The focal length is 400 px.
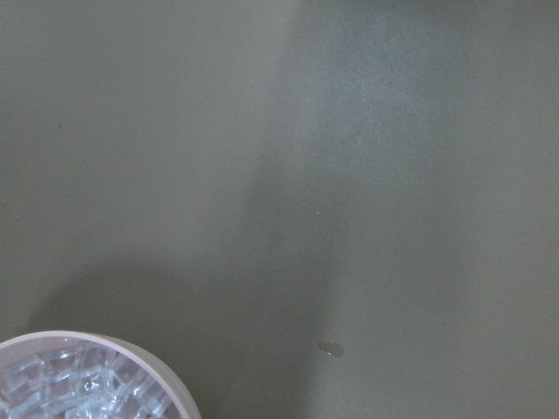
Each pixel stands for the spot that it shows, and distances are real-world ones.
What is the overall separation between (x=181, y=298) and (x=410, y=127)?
255 millimetres

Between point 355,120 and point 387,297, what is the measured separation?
160 millimetres

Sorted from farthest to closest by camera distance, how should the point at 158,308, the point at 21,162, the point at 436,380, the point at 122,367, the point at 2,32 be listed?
the point at 2,32 → the point at 21,162 → the point at 158,308 → the point at 436,380 → the point at 122,367

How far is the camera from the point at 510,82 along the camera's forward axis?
1.198ft

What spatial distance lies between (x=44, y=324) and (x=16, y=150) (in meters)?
0.169

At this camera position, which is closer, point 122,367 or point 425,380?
point 122,367

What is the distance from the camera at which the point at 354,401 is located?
1.087ft

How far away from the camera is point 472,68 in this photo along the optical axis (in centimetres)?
37.0

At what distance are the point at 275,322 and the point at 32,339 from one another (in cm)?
17.9

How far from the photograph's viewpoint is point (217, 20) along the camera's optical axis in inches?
15.63

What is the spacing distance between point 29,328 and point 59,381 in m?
0.092

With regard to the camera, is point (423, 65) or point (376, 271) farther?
point (423, 65)

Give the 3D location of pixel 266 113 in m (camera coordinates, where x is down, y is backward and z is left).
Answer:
(-0.089, -0.377, 0.013)

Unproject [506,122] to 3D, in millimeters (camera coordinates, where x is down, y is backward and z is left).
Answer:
(-76, -359, -201)

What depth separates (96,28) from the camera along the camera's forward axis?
0.405 metres

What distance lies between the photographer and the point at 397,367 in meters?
0.333

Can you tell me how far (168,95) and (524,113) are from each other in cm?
32.7

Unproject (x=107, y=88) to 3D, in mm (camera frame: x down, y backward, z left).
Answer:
(-117, -393, 168)

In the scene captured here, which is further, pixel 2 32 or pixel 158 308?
pixel 2 32

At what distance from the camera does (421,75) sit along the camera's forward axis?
14.67 inches

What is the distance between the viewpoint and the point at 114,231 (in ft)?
1.211

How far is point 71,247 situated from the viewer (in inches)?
14.55

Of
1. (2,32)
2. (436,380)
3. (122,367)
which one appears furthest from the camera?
(2,32)
